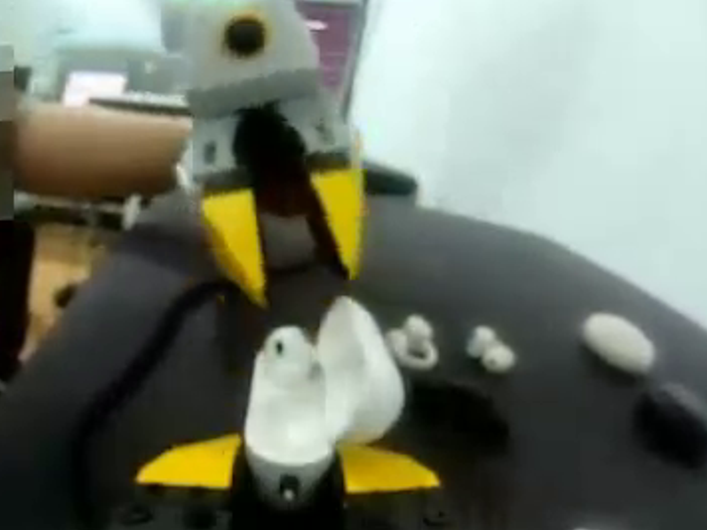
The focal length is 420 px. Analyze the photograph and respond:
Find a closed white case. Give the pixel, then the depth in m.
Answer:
(620, 344), 0.242 m

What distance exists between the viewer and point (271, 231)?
14.98 inches

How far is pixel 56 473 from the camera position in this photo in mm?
86

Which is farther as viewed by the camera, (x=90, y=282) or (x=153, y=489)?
(x=90, y=282)

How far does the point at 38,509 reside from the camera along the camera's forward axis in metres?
0.073

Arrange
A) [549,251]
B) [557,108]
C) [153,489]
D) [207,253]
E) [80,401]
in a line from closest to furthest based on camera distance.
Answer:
1. [153,489]
2. [80,401]
3. [207,253]
4. [549,251]
5. [557,108]

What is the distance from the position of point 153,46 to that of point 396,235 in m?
2.194

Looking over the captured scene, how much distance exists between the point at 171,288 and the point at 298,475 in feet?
0.539

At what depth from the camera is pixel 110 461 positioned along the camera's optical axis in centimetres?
9.9

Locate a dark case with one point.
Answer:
[680, 419]

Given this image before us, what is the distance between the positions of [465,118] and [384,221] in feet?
2.414

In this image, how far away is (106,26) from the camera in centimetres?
182.7

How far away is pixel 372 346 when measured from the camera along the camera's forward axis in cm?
10.0

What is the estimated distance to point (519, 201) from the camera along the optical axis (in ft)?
2.966

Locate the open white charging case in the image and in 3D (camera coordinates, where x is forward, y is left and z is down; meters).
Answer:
(318, 386), at (0.107, 0.009, 0.032)

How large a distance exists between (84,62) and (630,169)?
8.224 ft

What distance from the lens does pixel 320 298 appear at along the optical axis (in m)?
0.258

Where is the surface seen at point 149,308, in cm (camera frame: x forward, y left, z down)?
(19.2, 10.0, 2.3)

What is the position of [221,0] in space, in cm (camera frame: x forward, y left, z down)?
(18.0, 6.4, -13.8)

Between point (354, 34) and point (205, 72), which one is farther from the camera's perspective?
point (354, 34)
